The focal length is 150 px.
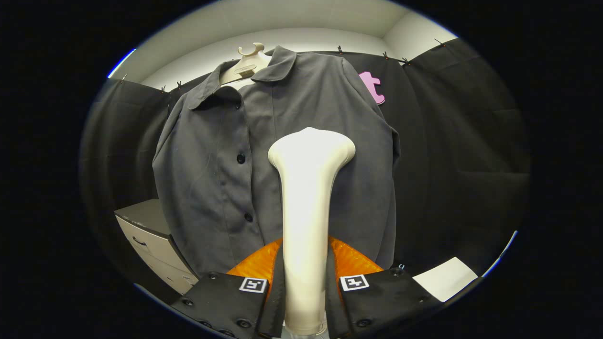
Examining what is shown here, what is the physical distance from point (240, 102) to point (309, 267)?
240 millimetres

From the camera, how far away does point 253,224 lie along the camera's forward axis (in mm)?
199

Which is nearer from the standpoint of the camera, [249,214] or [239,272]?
[239,272]

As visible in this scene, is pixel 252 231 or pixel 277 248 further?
pixel 252 231

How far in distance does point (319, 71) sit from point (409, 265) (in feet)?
4.34

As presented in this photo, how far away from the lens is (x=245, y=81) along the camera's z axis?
21.3 cm

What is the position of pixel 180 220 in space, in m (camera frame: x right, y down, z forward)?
(-0.231, 0.110, 0.209)

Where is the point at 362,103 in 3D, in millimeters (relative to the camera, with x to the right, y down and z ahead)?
(86, -109, 188)

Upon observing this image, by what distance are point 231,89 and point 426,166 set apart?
972mm

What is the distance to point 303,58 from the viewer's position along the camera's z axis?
0.698 ft

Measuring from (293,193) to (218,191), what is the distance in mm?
150

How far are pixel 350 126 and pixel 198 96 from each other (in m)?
0.29

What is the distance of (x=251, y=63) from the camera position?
0.802 feet

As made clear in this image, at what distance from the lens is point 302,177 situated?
0.428 feet

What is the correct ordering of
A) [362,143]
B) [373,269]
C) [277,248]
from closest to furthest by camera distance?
[373,269] < [277,248] < [362,143]

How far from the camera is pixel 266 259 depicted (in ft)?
0.31

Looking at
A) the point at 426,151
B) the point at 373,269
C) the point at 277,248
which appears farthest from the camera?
the point at 426,151

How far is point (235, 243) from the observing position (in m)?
0.21

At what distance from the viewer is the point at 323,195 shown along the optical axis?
0.13 m

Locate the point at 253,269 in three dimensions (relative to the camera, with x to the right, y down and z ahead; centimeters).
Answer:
(-3.4, 7.8, 7.9)

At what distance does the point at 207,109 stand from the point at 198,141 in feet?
0.21

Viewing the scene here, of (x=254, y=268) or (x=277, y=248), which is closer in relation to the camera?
(x=254, y=268)

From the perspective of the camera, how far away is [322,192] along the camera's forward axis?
12.6 cm
